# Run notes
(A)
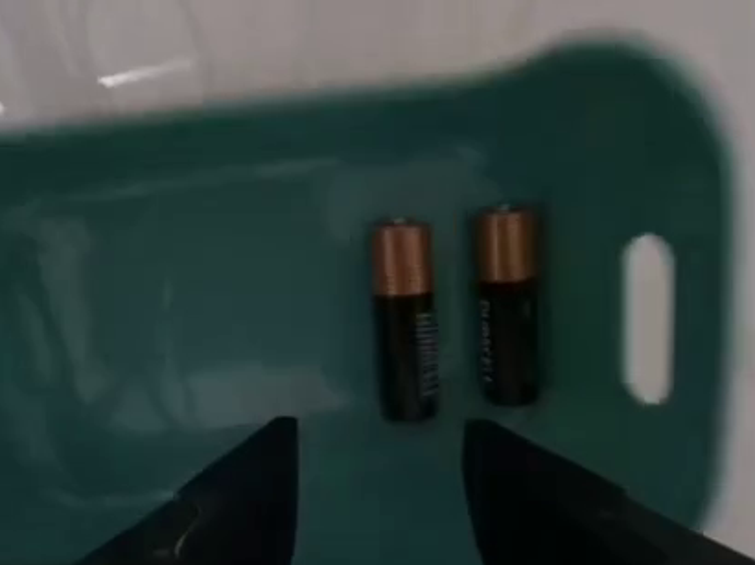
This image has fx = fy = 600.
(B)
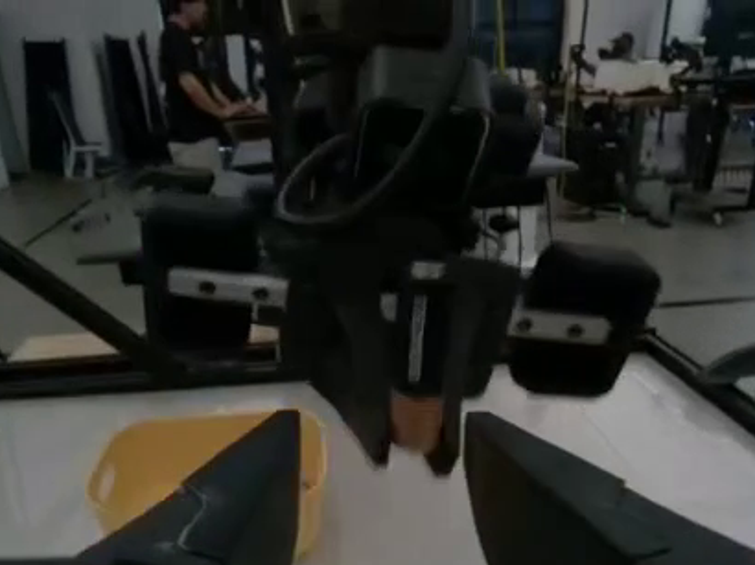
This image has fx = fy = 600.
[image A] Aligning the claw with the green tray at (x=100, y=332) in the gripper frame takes 6.7 cm left and 0.4 cm up.
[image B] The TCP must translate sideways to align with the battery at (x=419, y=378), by 1.3 cm right.
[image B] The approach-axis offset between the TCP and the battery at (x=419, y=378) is 4.3 cm.
